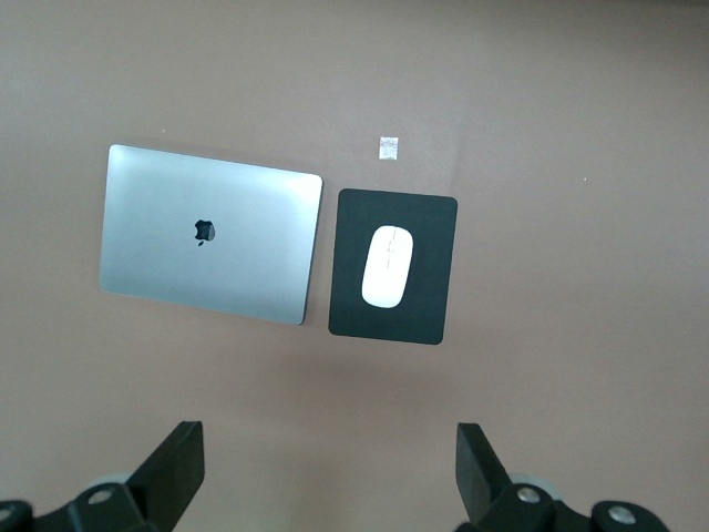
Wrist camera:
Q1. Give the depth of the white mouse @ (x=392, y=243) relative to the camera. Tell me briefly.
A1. Close to 23 inches.

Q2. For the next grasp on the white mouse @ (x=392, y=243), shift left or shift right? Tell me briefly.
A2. Should be right.

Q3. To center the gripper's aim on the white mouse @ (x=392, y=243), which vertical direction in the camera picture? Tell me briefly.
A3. Up, in its own frame.

